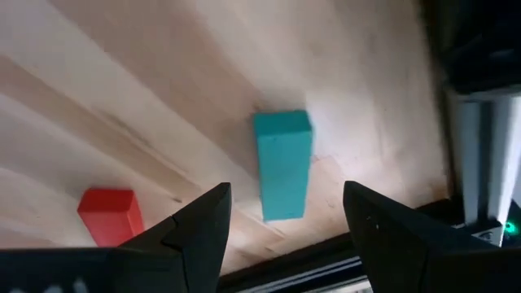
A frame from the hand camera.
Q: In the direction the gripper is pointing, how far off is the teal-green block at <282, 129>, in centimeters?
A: 0.9 cm
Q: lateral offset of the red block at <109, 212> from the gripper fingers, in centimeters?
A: left 9.0 cm
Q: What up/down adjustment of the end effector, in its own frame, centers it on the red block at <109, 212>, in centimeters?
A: down 2.2 cm
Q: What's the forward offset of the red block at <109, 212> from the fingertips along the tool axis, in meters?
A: 0.017 m
